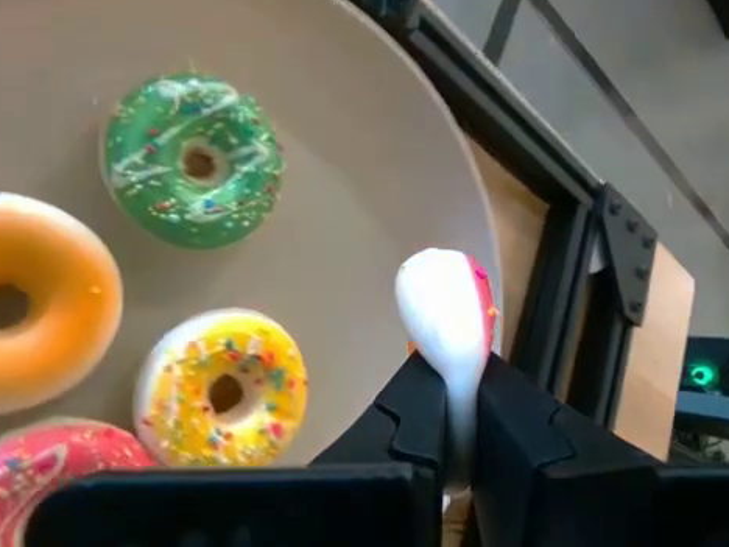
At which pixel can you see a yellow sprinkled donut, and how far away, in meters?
[223, 388], 0.160 meters

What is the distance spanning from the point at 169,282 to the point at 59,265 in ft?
0.11

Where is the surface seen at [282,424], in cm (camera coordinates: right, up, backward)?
(-2.5, -4.7, -16.1)

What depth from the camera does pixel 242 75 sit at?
0.16 metres

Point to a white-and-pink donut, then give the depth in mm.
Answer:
(446, 314), 94 mm

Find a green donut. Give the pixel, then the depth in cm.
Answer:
(195, 159), 15.9 cm

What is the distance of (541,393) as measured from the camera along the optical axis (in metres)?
0.08

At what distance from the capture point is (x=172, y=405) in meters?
0.14

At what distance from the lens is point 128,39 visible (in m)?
0.15

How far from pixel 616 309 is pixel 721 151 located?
311.7 centimetres

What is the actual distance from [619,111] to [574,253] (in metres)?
2.16

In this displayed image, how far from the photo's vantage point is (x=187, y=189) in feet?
0.51

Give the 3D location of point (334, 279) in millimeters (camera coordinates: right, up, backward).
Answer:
(-11, -2, -190)

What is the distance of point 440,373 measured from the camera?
86 millimetres

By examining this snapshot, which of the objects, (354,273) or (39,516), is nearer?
(39,516)

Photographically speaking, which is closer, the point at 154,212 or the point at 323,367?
the point at 154,212

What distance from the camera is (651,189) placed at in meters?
2.20

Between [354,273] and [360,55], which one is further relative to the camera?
[354,273]

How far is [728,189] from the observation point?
2700mm

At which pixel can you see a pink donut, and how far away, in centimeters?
(36,468), 12.1 centimeters

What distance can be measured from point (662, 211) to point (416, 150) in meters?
2.49
